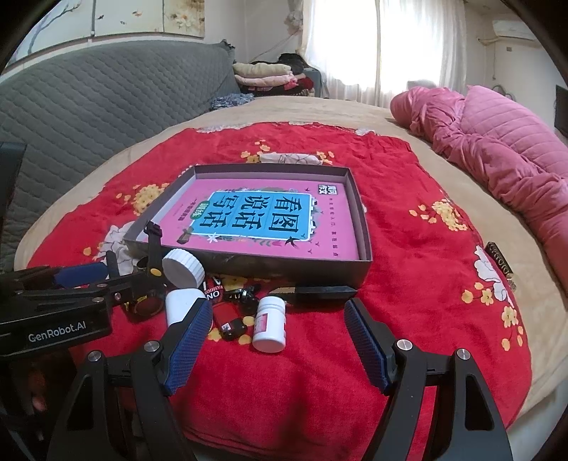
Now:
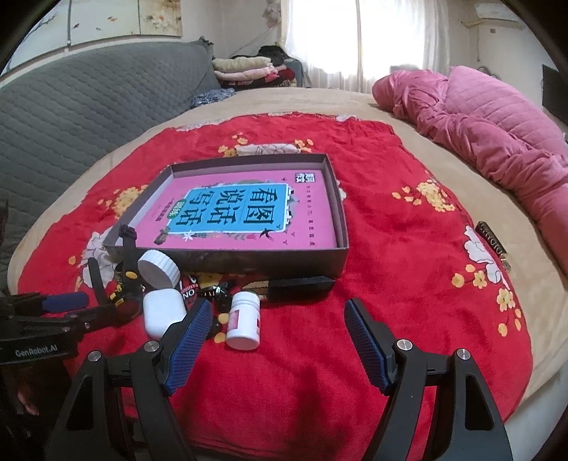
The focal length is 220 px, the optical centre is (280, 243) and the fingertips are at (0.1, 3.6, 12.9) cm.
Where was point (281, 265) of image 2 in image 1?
[305, 273]
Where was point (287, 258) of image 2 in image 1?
[311, 266]
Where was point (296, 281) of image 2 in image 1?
[320, 289]
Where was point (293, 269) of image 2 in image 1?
[317, 277]
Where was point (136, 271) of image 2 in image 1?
[160, 269]
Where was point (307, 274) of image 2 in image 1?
[331, 283]
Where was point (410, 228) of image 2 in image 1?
[425, 245]
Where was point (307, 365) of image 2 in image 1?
[329, 367]
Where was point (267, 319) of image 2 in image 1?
[292, 323]
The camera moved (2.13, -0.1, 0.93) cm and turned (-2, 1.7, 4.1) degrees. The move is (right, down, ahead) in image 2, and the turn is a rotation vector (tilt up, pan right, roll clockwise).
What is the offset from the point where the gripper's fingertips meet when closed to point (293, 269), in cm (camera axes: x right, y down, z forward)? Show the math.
In image 1: (317, 277)
Lens distortion: too large to triangulate
Estimated depth: about 21.2 cm
Right of the camera = (x - centre x) * depth / focal length = (293 - 280) * 21.2 / 220 = 1.3 cm
Down from the camera = (y - centre y) * depth / focal length = (269 - 243) * 21.2 / 220 = 2.5 cm
Offset = (right, down, depth) - fingertips = (1.3, 2.5, 21.2) - (0.1, 3.6, 12.9) = (1.2, -1.1, 8.3) cm
Between the fingers? no
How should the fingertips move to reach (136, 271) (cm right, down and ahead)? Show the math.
In image 1: (160, 269)
Lens distortion: too large to triangulate
Estimated depth: about 19.4 cm
Right of the camera: about -15.1 cm
Down from the camera: about 3.0 cm
Offset = (right, down, depth) - fingertips = (-15.1, 3.0, 19.4) - (0.1, 3.6, 12.9) = (-15.2, -0.6, 6.5) cm
Between the fingers? no
